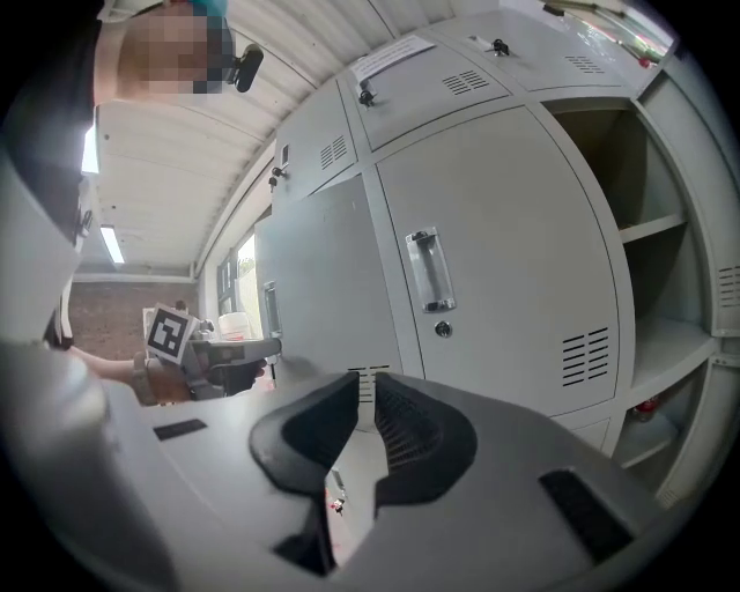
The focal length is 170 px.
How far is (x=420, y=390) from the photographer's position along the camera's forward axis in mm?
76

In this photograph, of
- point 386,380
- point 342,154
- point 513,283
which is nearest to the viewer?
point 386,380

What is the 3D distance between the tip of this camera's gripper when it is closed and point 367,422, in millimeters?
231

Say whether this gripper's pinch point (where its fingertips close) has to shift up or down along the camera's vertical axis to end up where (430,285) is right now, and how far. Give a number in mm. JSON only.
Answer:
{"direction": "up", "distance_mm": 60}

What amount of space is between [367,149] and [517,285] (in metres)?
0.32

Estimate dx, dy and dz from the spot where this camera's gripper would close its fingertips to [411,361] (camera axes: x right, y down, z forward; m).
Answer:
(0.065, 0.045, 0.121)

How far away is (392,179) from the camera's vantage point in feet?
0.80

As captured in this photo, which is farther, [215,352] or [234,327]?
[234,327]

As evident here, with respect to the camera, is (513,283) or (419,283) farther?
(419,283)

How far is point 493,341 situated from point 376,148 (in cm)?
34.7

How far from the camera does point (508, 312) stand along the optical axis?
16.7cm

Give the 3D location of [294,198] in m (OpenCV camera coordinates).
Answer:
(-0.181, -0.224, 0.375)

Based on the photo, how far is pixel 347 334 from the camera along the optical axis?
0.28m

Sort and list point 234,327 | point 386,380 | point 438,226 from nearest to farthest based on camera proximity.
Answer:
point 386,380 → point 438,226 → point 234,327

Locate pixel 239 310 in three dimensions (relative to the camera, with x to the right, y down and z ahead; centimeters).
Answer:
(-212.0, 32.6, 247.7)

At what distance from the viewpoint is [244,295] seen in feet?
7.82

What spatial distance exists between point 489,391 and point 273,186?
2.048ft

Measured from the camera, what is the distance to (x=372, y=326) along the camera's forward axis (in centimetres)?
25.9

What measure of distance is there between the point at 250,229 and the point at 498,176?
2895 mm

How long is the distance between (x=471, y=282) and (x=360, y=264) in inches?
6.38

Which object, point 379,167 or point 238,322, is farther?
point 238,322

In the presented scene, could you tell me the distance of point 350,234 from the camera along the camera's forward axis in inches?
11.14

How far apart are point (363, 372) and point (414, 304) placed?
13.9 cm

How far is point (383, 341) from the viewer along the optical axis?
0.821 ft

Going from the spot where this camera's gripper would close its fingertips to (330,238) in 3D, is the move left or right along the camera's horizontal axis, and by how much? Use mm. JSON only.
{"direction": "left", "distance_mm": 64}

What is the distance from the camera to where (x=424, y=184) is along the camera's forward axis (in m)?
0.22

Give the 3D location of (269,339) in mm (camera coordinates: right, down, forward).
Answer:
(-153, 75, 243)
